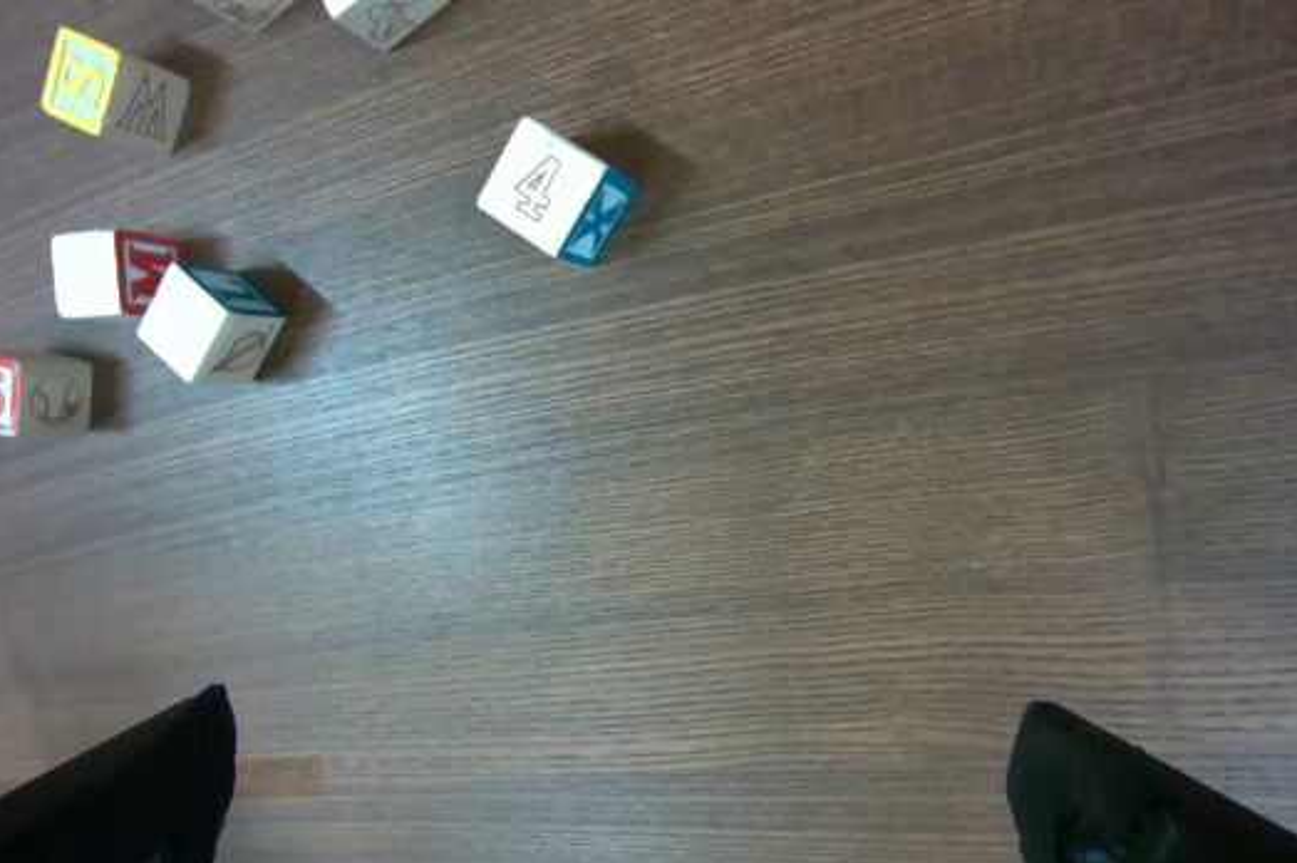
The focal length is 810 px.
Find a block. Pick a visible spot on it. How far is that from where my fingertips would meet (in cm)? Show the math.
Where the fingertips would meet: pixel (620, 739), depth ≈ 9.5 cm
Block: pixel (556, 194), depth ≈ 22.9 cm
Forward = object depth - fingertip depth = 22.9 - 9.5 = 13.4 cm
Right of the fingertips ≈ -1.8 cm
Down from the fingertips ≈ -10.6 cm
Straight-line distance = √(forward² + right² + down²) = √(13.4² + (-1.8)² + (-10.6)²) = 17.2 cm
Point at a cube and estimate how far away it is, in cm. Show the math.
Position in the image: (26, 388)
Edges: (27, 355), (27, 435)
Size in the image = 435 - 355 = 80 px
True size ≈ 3.0 cm
Distance = focal length · true size / size in the image = 810 · 3.0 / 80 = 30.4 cm
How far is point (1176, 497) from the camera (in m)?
0.215
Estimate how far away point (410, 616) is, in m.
0.290
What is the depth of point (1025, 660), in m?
0.230
